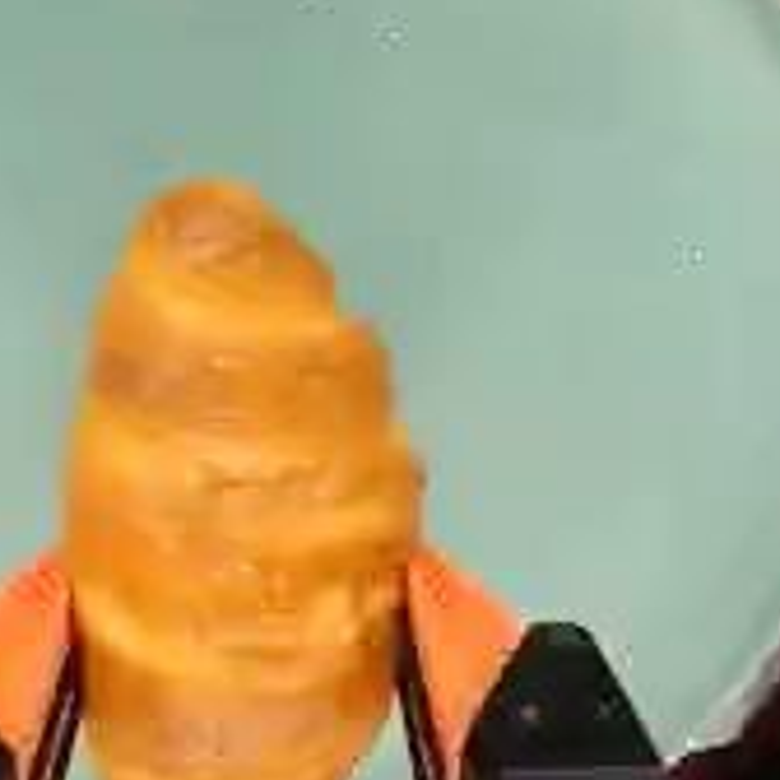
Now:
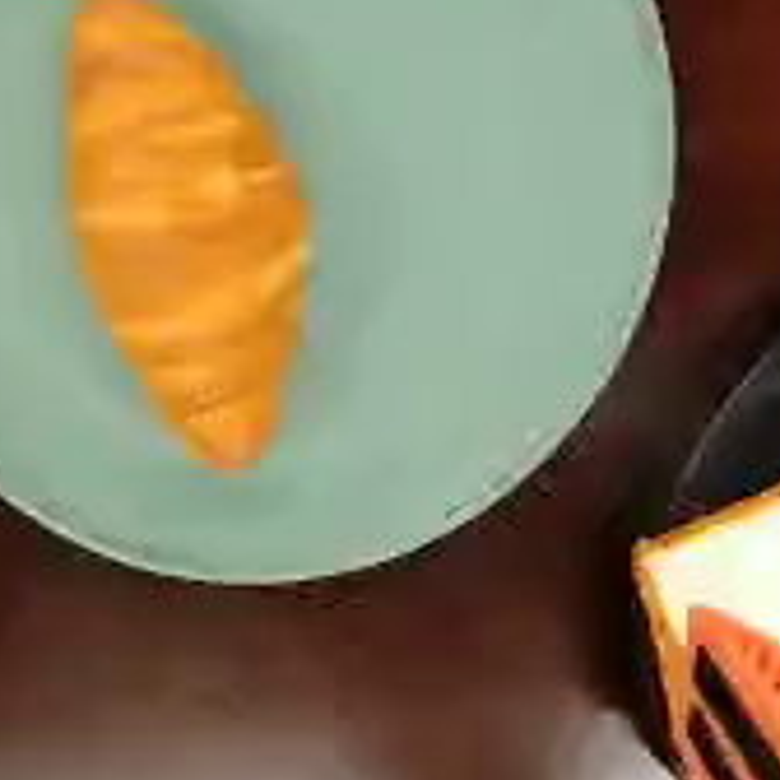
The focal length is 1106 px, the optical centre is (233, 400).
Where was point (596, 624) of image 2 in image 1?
out of view
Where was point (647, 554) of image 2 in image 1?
out of view
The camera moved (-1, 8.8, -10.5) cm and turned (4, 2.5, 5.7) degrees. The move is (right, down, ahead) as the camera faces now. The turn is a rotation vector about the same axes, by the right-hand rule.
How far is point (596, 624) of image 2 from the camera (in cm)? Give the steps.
Same point in image 1: out of view, so can't triangulate
Depth by eye ≈ 40.7 cm
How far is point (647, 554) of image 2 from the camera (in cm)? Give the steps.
Same point in image 1: out of view, so can't triangulate
Depth by eye ≈ 37.3 cm
